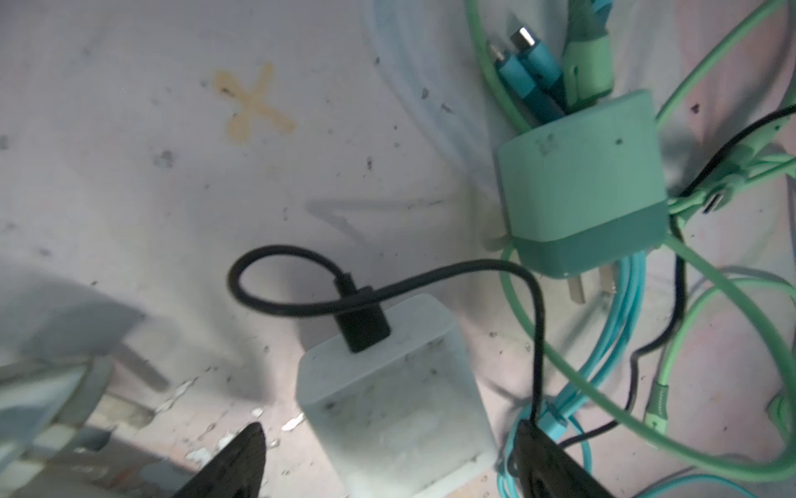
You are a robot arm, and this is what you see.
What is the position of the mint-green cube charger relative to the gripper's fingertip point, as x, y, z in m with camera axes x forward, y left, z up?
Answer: (-0.010, -0.059, 0.080)
